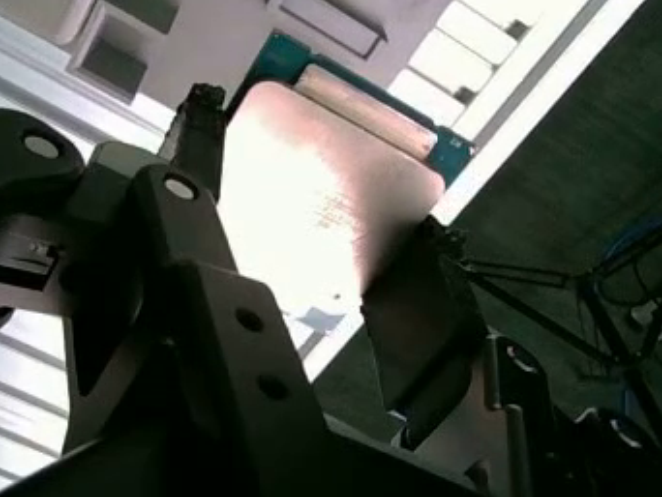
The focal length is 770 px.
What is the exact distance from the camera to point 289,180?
142 millimetres

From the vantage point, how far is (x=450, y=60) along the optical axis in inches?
15.20

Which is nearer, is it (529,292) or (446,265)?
(446,265)

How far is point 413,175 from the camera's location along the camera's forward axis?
14.4 centimetres

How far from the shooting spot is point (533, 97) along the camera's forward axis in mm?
399

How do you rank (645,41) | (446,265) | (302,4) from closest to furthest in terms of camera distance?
(446,265) → (302,4) → (645,41)

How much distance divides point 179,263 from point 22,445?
0.488 meters

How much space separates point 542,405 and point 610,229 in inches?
55.70

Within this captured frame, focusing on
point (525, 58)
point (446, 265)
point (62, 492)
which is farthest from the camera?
point (525, 58)

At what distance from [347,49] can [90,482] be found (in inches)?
12.47

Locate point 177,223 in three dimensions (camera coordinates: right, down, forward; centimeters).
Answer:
(-2.0, -0.3, 9.8)

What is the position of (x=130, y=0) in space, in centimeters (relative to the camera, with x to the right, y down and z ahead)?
(-8.9, -11.0, 33.5)

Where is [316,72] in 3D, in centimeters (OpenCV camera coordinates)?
(-0.3, -3.1, 13.5)

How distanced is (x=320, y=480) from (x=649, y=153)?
4.610 feet

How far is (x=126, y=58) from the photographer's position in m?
0.360

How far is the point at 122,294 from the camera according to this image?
0.337ft

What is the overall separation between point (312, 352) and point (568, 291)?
1.061 metres

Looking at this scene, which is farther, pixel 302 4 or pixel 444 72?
pixel 444 72

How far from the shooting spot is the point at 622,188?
139.3cm

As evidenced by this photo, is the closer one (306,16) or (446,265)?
(446,265)

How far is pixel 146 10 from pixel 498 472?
11.57 inches

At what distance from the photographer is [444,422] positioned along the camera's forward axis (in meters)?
0.120

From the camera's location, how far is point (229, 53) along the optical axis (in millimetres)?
370
